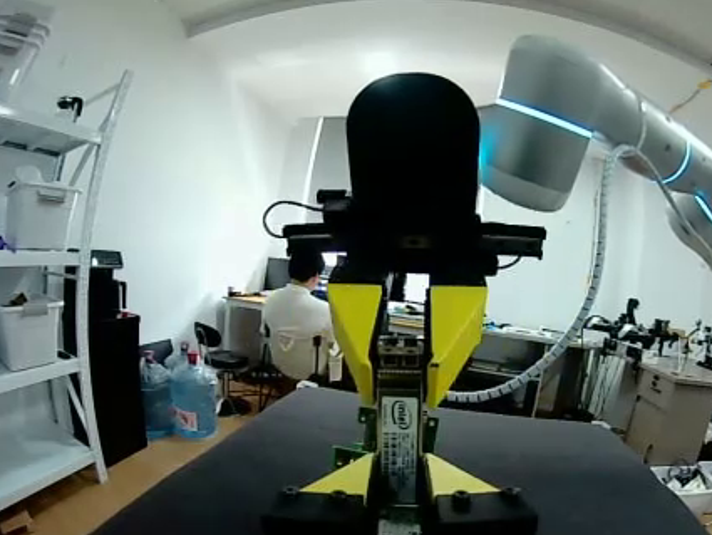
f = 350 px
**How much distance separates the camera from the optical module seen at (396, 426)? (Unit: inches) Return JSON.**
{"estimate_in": 3.9}

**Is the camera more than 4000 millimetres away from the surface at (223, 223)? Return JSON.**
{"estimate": false}

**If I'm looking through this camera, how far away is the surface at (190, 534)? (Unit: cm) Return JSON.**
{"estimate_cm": 23.3}

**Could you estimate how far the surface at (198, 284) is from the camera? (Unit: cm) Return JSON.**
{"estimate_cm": 256.3}

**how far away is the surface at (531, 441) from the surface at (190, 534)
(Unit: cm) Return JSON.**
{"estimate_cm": 55.4}

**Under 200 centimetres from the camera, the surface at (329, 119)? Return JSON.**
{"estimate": false}

